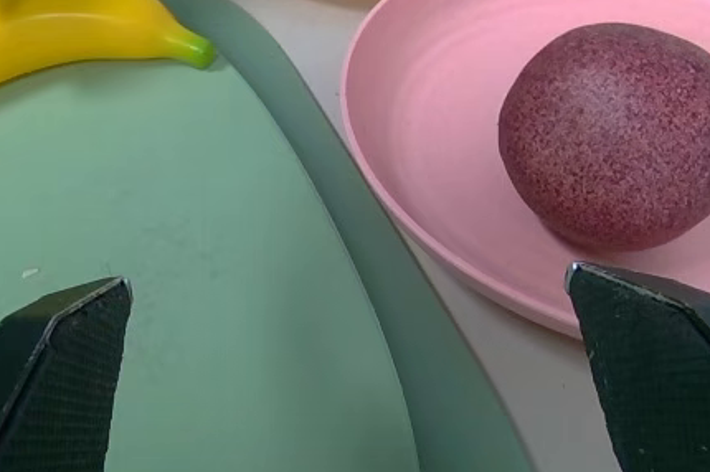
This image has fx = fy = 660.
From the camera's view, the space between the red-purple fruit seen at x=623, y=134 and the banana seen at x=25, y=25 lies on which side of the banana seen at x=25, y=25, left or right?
right
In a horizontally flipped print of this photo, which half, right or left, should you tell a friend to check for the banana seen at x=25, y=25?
right
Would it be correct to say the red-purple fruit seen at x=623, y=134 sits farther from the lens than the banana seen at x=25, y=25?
no
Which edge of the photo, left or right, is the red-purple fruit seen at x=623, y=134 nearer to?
right
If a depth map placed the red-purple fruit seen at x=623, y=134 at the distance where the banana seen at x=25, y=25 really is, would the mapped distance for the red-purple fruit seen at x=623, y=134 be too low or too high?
too high
